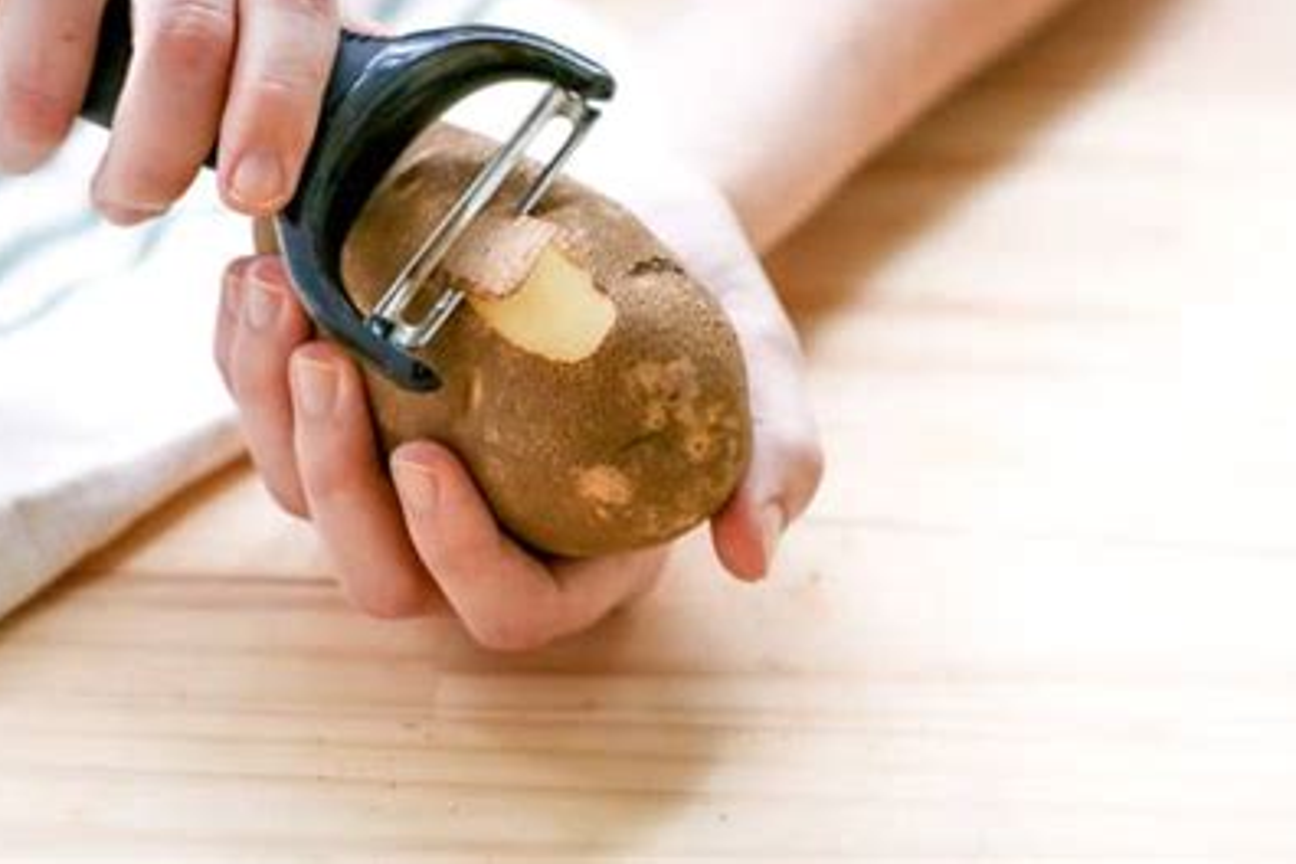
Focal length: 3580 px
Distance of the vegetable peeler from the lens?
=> 29 in.
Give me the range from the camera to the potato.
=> 29 in.
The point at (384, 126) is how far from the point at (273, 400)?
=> 3 in.
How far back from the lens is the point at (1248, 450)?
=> 33 in.
